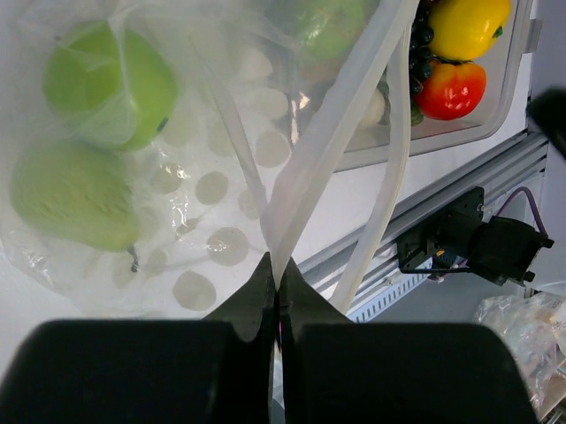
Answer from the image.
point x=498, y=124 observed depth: 408 millimeters
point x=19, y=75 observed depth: 250 millimeters
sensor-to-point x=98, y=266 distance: 317 millimeters
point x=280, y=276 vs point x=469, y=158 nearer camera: point x=280, y=276
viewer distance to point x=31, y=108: 259 millimeters
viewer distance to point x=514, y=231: 451 millimeters
